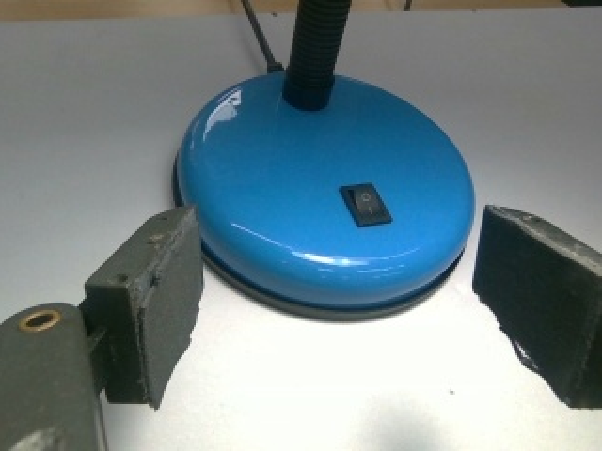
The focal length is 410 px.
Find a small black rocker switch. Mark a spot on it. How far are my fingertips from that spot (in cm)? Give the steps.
Where the fingertips would meet: at (333, 232), depth ≈ 11.2 cm
Small black rocker switch: at (364, 203), depth ≈ 16.5 cm
Forward = object depth - fingertip depth = 16.5 - 11.2 = 5.3 cm
Right of the fingertips ≈ 1.7 cm
Down from the fingertips ≈ -1.1 cm
Distance = √(forward² + right² + down²) = √(5.3² + 1.7² + (-1.1)²) = 5.7 cm
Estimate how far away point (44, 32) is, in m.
0.252
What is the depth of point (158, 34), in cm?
27.0
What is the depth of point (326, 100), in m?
0.201
